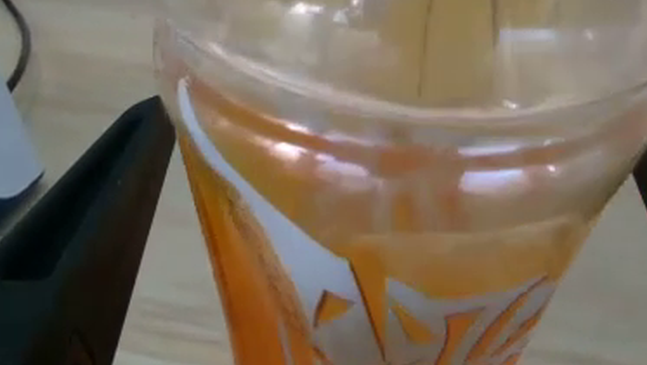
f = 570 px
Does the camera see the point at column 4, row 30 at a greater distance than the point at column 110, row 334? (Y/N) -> Y
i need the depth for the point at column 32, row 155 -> 26.4 centimetres
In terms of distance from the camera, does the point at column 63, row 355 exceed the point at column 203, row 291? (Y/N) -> N
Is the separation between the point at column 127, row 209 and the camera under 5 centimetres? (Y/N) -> N
